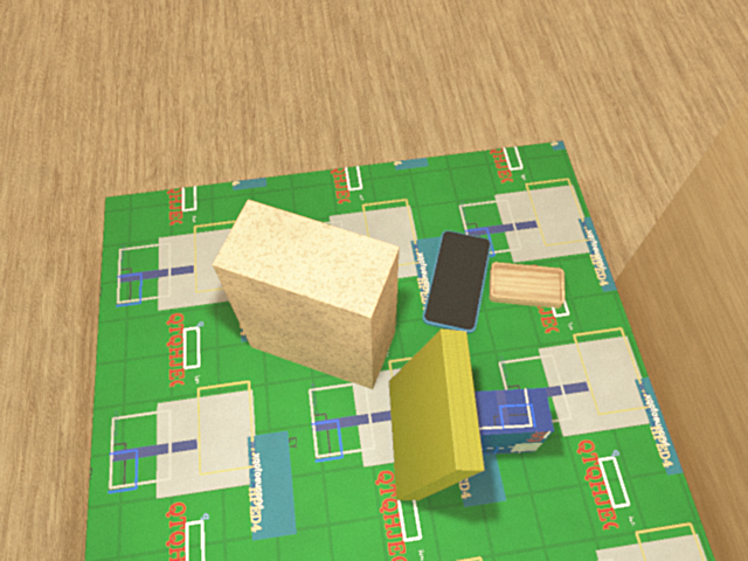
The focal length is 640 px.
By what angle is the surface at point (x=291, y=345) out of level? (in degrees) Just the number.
90
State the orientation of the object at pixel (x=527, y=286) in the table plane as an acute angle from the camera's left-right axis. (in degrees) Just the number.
6
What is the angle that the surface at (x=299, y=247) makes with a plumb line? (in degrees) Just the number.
90
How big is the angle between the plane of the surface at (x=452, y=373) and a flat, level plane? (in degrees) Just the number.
18
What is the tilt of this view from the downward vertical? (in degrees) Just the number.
28
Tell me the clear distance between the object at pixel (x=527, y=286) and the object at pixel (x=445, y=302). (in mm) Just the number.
5
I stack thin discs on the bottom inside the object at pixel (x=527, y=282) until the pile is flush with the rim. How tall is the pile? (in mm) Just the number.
11
